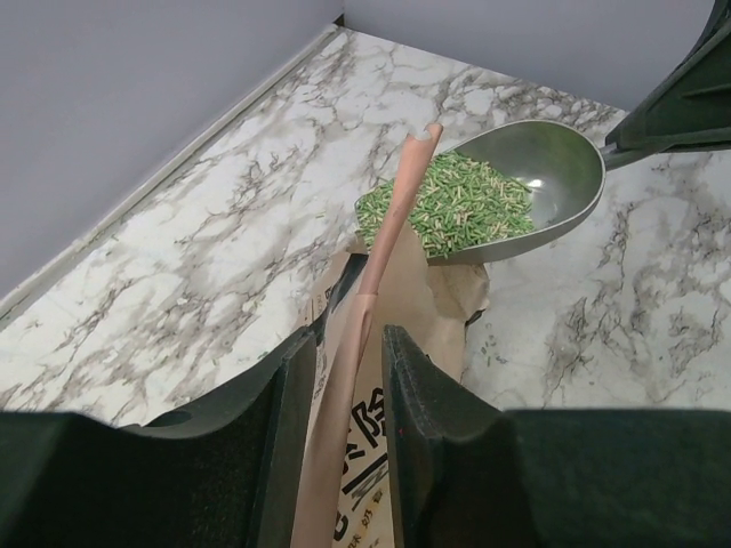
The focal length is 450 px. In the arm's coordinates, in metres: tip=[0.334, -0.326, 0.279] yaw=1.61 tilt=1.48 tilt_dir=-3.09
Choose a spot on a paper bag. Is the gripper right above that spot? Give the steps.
Paper bag: at (427, 299)
Where the gripper would land: (348, 335)
Gap right in the image ≈ 0.031 m
Gap up in the image ≈ 0.041 m
Image right, in the arm's axes = (cos(yaw), sin(yaw)) = (cos(1.61), sin(1.61)) = (-0.039, 0.999)
Image up, in the arm's axes = (-sin(yaw), cos(yaw)) = (-0.999, -0.039)
Move = gap right * image right + gap up * image up = 0.031 * (-0.039, 0.999) + 0.041 * (-0.999, -0.039) = (-0.042, 0.029) m
New position = tip + move = (0.334, -0.326) + (-0.042, 0.029) = (0.292, -0.297) m
Distance to move = sqrt((-0.042)^2 + 0.029^2) = 0.051 m
Lined up (within 0.02 m)? 0.051 >= 0.02, so no
